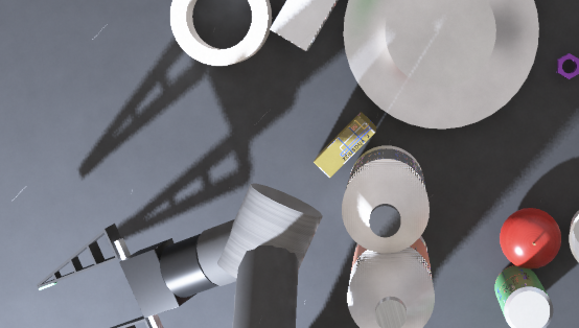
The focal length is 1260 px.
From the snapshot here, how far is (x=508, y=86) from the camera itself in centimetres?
145.1

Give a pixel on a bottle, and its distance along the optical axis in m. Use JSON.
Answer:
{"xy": [391, 291], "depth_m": 1.214}

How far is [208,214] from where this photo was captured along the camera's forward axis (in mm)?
1510

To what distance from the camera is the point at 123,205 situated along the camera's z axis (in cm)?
151.7

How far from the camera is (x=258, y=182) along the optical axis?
1.501m

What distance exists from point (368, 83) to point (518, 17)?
0.189 meters

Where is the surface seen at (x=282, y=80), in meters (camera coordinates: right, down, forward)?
(-0.008, -0.098, 1.486)

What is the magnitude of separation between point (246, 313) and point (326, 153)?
0.857 ft

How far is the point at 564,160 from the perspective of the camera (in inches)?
57.81

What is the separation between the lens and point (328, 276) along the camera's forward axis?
150.6 cm

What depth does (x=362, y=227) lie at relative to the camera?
1.227 m

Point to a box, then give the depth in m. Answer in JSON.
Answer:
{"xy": [345, 144], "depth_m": 1.404}

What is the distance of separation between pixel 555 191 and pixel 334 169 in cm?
27.2

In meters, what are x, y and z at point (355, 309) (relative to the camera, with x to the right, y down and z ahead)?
(0.066, 0.145, 1.256)

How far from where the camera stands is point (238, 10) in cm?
148.2

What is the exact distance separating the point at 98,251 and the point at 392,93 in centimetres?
38.1
